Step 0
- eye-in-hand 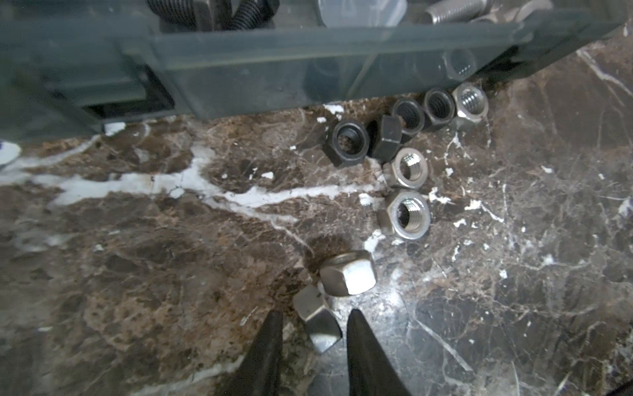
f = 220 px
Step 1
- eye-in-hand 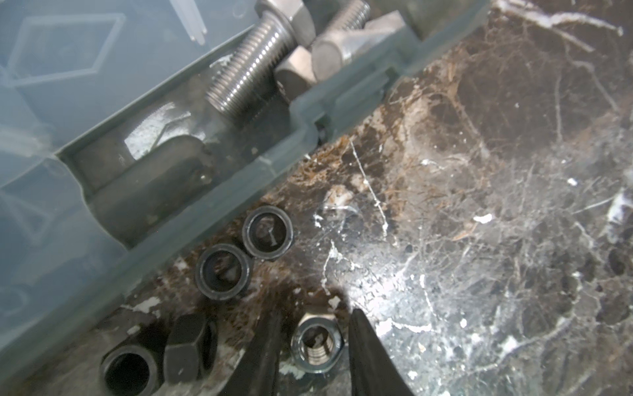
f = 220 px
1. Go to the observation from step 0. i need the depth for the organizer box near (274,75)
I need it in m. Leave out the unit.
0.085
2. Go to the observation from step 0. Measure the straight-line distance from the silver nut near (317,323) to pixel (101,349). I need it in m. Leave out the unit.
0.087
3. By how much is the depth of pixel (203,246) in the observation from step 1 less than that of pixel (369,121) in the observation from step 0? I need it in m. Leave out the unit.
0.034
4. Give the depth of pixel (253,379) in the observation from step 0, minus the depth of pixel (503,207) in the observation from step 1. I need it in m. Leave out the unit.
-0.054
